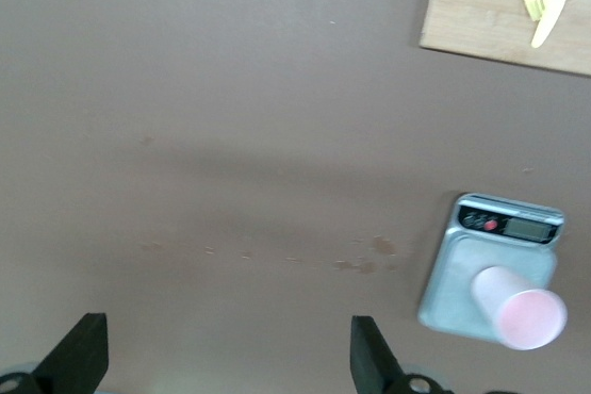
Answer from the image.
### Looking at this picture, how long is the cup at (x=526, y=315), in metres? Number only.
0.111

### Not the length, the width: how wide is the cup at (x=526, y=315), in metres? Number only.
0.076

